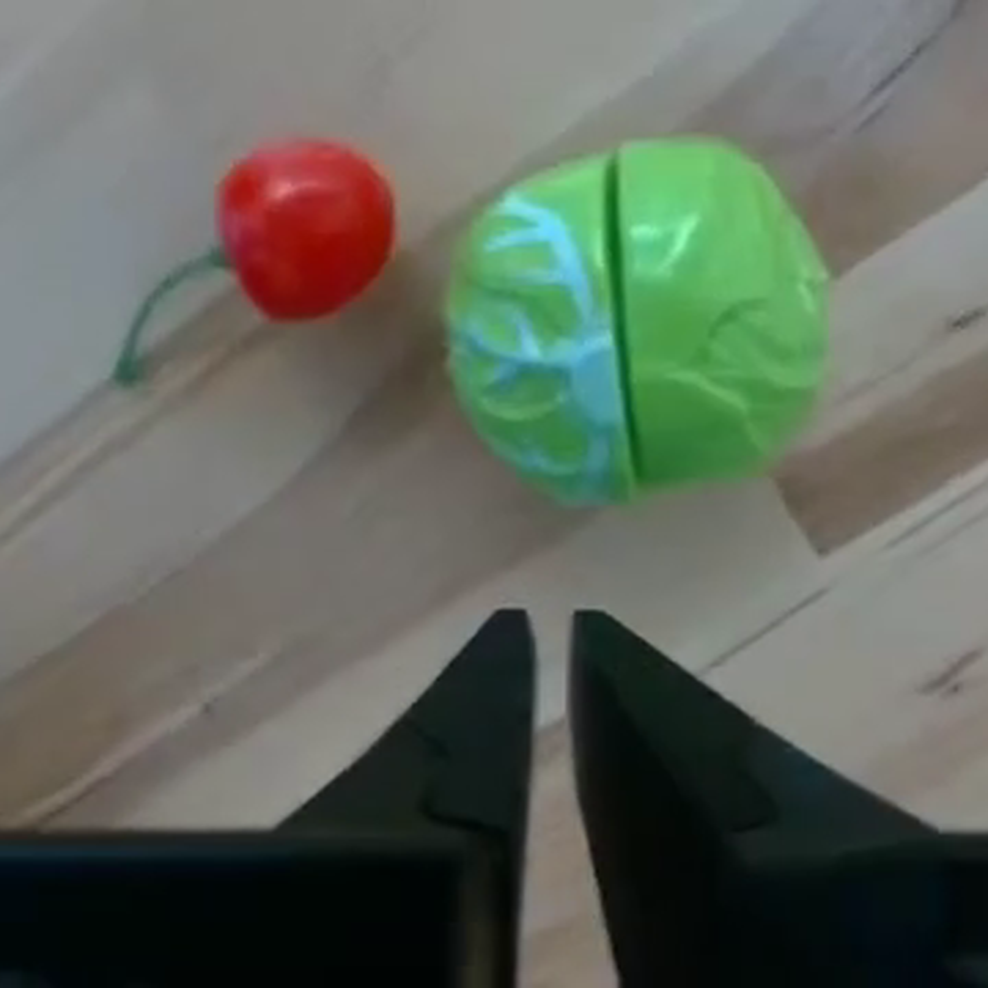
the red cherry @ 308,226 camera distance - 4.9 inches.
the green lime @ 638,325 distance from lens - 4.3 inches.
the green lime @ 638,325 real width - 2.0 inches.
